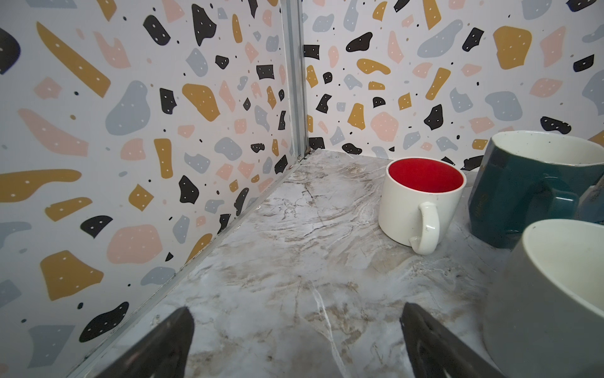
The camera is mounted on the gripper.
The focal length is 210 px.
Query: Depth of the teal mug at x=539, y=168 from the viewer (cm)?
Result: 19.0 cm.
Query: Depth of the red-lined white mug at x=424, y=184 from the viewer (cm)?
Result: 28.6 cm.
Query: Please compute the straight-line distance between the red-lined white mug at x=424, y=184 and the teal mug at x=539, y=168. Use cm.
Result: Roughly 10.6 cm in a straight line.
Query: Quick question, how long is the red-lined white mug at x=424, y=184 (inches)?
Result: Probably 4.4 in.
